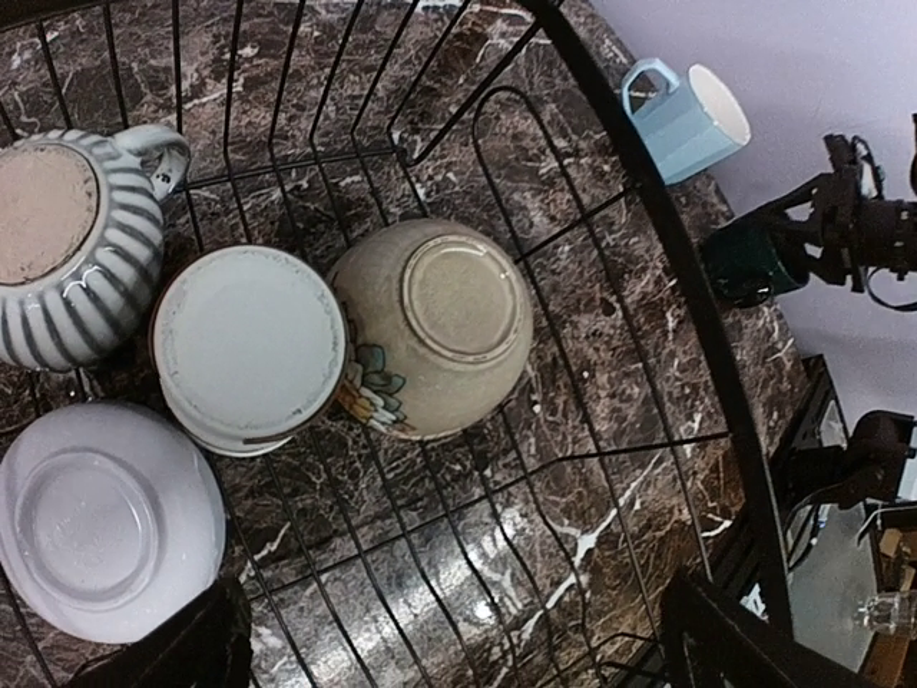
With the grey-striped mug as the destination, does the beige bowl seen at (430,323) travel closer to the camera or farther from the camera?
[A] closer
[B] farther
[A]
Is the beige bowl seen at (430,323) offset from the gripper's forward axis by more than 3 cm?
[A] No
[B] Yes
[A]
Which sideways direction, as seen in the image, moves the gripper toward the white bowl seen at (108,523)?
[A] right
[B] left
[B]
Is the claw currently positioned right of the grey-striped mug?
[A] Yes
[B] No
[A]
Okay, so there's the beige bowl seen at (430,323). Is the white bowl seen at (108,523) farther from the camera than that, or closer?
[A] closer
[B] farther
[A]
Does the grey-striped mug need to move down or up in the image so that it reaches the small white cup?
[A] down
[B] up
[A]
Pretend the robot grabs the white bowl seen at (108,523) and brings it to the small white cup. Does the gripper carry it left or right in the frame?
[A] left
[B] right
[B]
